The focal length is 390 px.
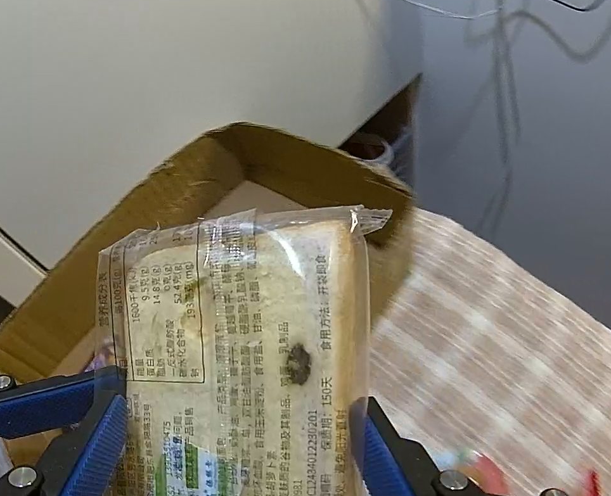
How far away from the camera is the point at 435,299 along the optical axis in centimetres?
23.2

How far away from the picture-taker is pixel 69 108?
244 mm

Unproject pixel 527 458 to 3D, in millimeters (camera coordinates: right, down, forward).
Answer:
(127, 106, 165)

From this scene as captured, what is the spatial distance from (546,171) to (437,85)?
0.232m

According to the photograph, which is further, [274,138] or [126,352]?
[274,138]

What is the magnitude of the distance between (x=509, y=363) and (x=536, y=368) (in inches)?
0.72

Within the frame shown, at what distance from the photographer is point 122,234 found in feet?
0.839

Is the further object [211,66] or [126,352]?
[211,66]

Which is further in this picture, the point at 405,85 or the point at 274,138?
the point at 405,85

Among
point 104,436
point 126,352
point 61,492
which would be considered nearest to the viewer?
point 61,492

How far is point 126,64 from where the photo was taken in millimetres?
265

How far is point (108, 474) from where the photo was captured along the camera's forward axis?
7.8cm

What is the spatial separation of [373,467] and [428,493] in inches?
0.89

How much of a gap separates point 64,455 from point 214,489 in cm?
4.5

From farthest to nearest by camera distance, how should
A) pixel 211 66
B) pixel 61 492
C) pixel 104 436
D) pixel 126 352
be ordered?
pixel 211 66 → pixel 126 352 → pixel 104 436 → pixel 61 492

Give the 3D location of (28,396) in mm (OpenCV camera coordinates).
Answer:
(-89, 47, 96)

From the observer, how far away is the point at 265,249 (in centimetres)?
11.3

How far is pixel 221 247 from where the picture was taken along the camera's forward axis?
4.60 inches

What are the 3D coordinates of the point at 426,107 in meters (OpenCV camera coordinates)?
(0.232, -0.264, 0.676)

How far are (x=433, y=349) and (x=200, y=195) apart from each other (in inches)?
7.95

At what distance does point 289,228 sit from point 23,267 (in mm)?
265

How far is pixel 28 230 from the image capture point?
25.6cm

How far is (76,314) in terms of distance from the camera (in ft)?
0.804
